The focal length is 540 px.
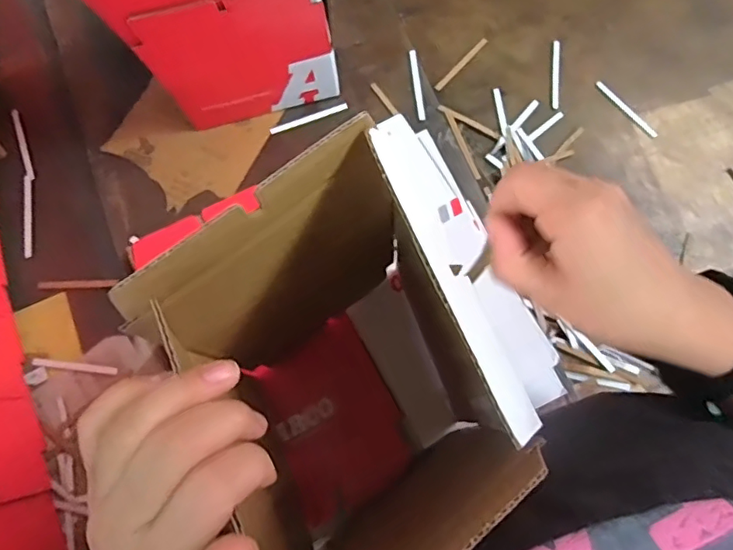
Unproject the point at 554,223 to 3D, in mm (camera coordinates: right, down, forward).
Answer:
(89, -25, 246)

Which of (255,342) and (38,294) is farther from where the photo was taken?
(38,294)

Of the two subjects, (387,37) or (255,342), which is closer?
(255,342)

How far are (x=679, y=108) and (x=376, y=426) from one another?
50.4 cm

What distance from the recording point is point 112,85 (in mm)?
694

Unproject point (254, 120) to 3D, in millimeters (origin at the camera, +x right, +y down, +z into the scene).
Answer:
(-129, -182, 629)

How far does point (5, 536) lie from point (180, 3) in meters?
0.453

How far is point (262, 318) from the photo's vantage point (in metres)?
0.542

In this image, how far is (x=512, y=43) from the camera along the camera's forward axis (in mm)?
642

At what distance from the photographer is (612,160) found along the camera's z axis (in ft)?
1.946

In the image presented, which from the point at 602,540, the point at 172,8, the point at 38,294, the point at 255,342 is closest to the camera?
the point at 602,540

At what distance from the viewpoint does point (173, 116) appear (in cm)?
64.3

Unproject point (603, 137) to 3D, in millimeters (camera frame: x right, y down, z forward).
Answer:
(277, -160, 601)

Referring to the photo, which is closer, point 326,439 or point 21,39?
point 326,439

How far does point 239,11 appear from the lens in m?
0.461

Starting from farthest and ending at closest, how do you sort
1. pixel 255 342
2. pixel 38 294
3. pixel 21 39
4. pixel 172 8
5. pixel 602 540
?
pixel 21 39 → pixel 38 294 → pixel 255 342 → pixel 172 8 → pixel 602 540

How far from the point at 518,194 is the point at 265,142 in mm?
435

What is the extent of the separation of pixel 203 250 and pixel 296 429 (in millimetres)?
327

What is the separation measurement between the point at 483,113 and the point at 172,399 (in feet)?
1.676

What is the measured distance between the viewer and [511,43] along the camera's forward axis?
0.642 meters

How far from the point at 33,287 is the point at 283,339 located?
0.280m

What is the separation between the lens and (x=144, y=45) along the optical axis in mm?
474

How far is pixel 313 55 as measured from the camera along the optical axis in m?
0.541
